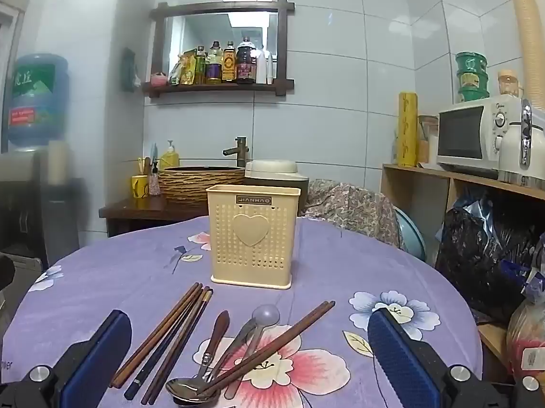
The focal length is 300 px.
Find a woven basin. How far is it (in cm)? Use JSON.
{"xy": [185, 185], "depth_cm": 108.5}
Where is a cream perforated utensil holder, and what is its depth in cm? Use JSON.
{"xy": [252, 219], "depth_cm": 44.3}
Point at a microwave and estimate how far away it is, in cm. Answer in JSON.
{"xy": [472, 129], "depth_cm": 75.9}
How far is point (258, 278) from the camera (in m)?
0.471
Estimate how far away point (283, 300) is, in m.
0.431
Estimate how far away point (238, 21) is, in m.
1.294
